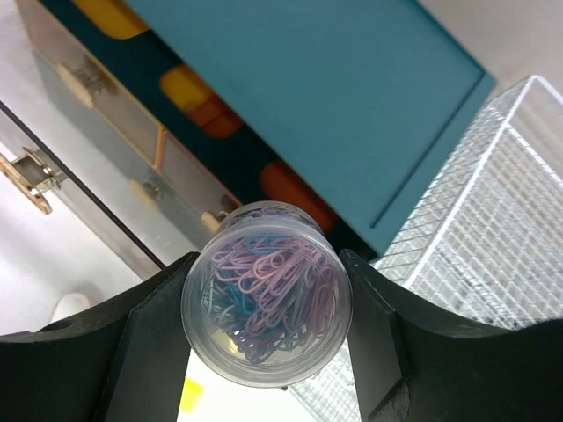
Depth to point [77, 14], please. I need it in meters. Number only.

0.258

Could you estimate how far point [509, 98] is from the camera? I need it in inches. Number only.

11.8

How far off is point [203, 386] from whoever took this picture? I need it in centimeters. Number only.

34.5

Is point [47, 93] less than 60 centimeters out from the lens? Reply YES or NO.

YES.

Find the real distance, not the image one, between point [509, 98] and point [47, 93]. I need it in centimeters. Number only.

47.1

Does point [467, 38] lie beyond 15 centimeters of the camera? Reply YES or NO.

YES.

